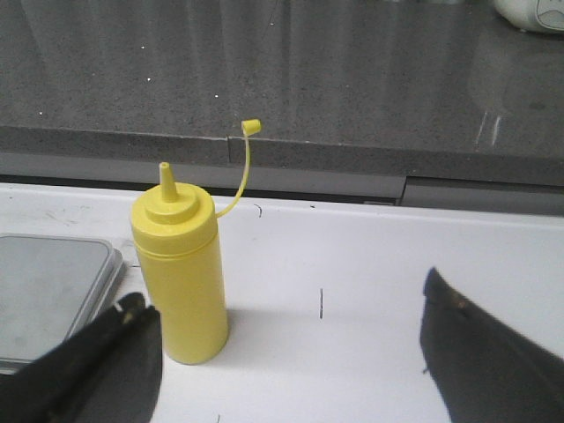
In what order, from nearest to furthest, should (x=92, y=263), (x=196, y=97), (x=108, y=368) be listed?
(x=108, y=368) < (x=92, y=263) < (x=196, y=97)

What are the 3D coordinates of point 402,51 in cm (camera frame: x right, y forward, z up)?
(21.1, 75.1, 25.8)

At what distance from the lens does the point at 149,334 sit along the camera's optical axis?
108 millimetres

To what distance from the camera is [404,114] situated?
57.9 centimetres

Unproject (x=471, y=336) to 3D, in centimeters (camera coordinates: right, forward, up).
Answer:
(3.8, 8.8, -2.7)

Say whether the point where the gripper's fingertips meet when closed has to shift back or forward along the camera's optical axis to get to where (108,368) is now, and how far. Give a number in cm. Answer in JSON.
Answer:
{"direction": "back", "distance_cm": 2.9}

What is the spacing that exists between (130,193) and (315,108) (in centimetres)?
27.4

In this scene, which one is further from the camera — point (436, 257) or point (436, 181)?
point (436, 181)

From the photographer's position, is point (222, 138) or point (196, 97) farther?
point (196, 97)

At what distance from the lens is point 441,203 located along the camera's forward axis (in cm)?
57.4

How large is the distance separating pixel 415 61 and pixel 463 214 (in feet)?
0.963

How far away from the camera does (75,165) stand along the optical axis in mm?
576

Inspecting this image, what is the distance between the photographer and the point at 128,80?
2.110 ft

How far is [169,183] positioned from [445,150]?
0.346 m

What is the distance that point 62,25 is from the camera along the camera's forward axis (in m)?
0.816

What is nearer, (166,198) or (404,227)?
(166,198)

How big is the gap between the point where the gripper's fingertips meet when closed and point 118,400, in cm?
4.5

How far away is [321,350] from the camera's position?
41.1 centimetres

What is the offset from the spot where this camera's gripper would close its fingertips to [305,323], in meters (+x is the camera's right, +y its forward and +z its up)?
(0.023, 0.317, -0.090)

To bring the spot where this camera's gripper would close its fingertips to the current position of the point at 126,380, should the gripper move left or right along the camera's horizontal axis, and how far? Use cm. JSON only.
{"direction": "left", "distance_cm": 3.6}

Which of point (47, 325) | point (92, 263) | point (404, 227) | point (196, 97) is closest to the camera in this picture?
point (47, 325)

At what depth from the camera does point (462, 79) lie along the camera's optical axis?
0.666m

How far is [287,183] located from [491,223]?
0.863 ft

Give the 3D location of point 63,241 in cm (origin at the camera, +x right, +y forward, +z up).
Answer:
(-22.9, 46.4, -4.3)

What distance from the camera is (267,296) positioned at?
1.504ft

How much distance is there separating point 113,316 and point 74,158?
0.530m
